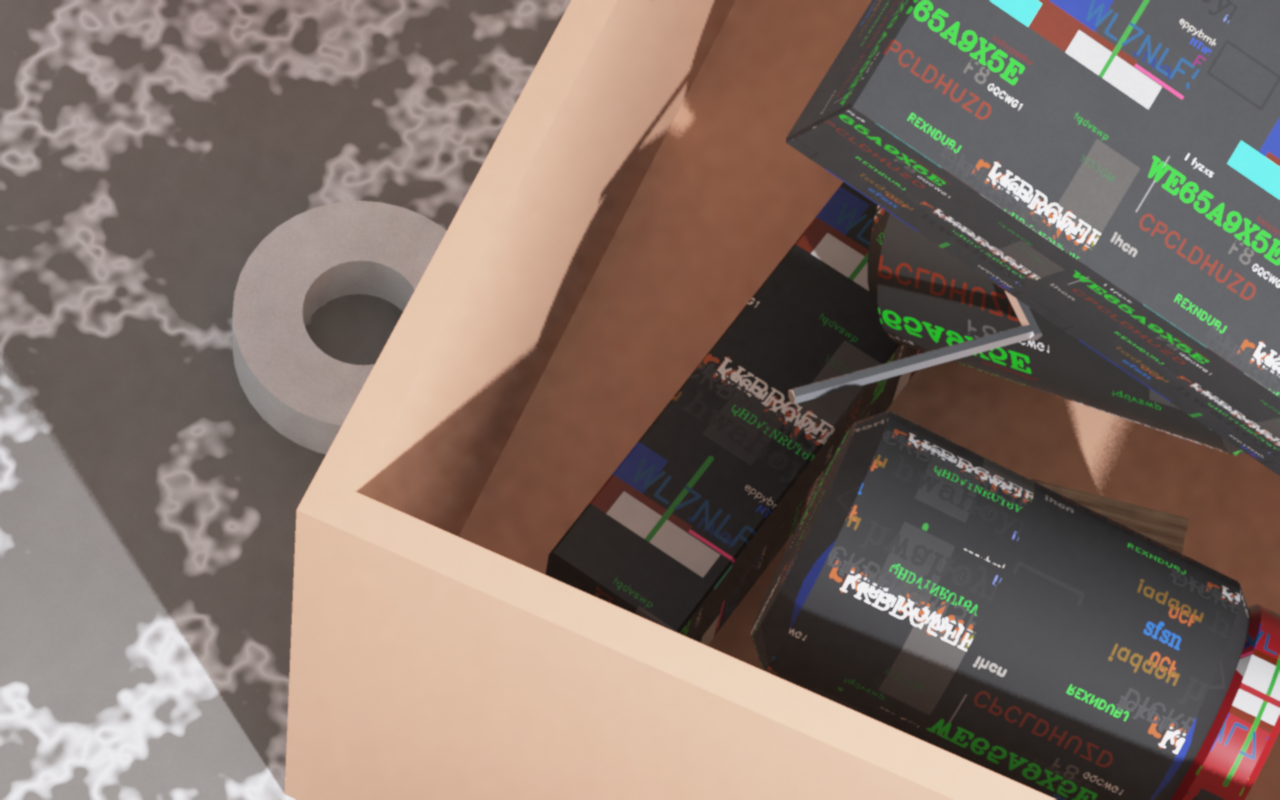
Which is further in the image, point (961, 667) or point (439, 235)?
point (439, 235)

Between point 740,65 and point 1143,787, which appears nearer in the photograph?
point 1143,787

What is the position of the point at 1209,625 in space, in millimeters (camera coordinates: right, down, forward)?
(134, 53, 1029)

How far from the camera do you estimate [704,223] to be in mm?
1214

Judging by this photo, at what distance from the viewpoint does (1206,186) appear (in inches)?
39.09

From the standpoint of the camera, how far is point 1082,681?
3.350ft

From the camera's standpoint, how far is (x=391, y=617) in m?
1.006

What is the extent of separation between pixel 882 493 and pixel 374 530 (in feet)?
0.412

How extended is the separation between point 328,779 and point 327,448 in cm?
10.5

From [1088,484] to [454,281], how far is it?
0.816 ft

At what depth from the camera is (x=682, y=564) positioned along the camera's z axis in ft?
3.650

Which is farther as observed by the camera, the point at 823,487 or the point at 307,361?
the point at 307,361

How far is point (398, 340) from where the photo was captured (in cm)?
100.0

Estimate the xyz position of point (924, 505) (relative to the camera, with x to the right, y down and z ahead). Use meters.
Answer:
(0.067, 0.025, 1.025)

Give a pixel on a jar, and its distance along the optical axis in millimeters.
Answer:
(1019,627), 1021 millimeters

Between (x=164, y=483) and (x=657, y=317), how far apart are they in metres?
0.143

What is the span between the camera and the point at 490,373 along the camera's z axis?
1099 mm

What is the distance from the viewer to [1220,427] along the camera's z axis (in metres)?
1.044
